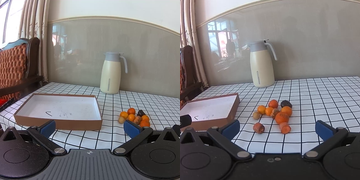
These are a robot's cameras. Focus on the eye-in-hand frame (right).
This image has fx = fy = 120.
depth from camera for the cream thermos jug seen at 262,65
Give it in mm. about 646 millimetres
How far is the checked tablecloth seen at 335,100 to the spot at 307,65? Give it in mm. about 350 millimetres
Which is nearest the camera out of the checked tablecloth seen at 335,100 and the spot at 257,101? the checked tablecloth seen at 335,100
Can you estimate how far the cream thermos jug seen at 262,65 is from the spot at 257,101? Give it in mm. about 219 millimetres
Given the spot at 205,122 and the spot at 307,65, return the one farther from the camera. the spot at 307,65
